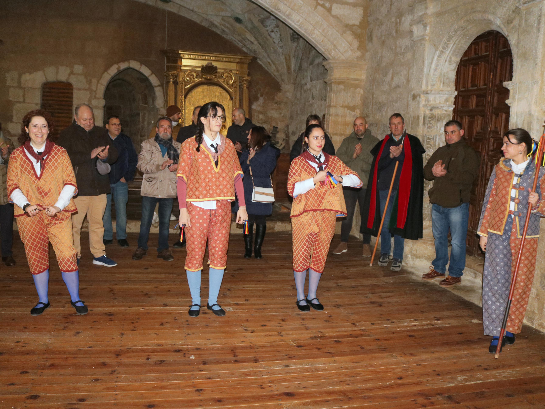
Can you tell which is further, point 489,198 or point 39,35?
point 39,35

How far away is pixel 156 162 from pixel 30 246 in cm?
184

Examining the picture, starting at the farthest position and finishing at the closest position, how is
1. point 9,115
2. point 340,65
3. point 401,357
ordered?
point 9,115, point 340,65, point 401,357

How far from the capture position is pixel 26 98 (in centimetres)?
1001

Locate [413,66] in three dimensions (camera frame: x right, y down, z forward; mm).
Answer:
(1700, -1662, 5814)

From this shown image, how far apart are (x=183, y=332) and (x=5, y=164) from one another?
2.79 metres

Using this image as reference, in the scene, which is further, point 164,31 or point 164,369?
point 164,31

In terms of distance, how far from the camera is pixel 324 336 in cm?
358

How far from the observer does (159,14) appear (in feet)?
35.3

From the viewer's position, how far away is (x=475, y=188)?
5241mm

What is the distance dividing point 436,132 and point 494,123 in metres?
0.76

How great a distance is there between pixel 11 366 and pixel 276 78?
9676mm

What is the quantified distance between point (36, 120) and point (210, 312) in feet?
6.44

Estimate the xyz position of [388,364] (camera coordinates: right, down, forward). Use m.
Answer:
(0.76, 1.05, 3.18)

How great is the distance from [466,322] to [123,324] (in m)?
2.72

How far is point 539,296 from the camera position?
3.82 metres

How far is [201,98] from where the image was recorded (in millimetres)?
11260

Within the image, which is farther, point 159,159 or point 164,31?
point 164,31

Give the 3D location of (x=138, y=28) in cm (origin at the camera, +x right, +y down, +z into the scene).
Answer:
(-294, -387, 1063)

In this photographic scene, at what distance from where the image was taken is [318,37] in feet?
22.7

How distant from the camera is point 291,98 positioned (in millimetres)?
11529

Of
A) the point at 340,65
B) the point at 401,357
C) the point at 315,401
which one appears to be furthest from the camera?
the point at 340,65

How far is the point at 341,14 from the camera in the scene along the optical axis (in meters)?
6.92
